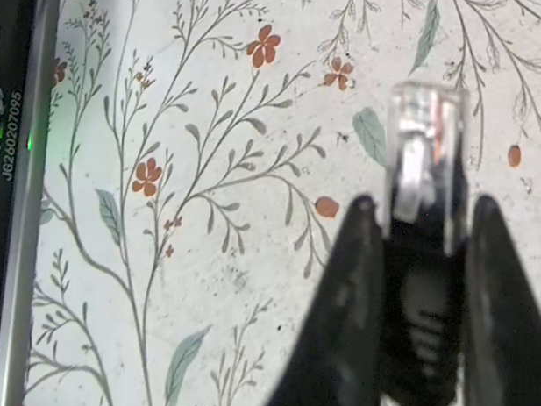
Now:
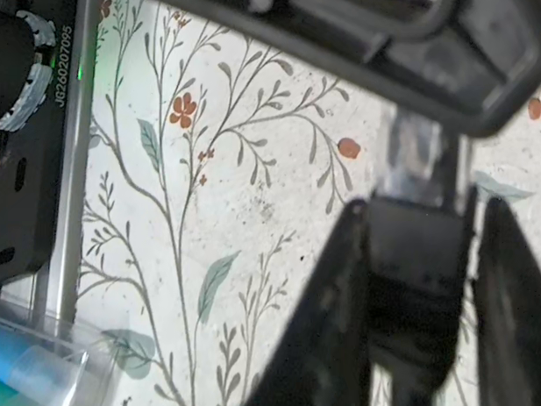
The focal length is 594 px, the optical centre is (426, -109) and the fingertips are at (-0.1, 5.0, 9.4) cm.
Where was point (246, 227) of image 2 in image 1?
[218, 299]
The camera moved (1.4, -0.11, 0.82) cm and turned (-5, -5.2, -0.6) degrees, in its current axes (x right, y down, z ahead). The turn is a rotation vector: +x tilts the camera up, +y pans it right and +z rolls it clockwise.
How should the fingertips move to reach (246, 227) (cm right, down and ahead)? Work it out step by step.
Same point in image 1: (218, 299)
Lens distortion: small
With the camera's turn undone = (218, 299) rotated by (5, 5.2, 0.6) degrees = (282, 216)
Disparity in x = 282 − 246 = 36 px
Pixels from centre = 282 − 426 = -144 px
Depth = (focal length × move right − pixels from centre × move ahead) ÷ disparity = (594 × 1.4 − (-144) × 0.82) ÷ 36 = (831.6 − (-118.08)) ÷ 36 = 949.68 ÷ 36 = 26.4 cm
Right of the camera ≈ -8.0 cm
Down from the camera ≈ 14.0 cm
From the fingertips = (right, down, depth) − fingertips = (-8.0, 14.0, 26.4) − (-0.1, 5.0, 9.4) = (-7.9, 9.0, 17.0) cm
If I closed now, would that point be between the fingertips? no
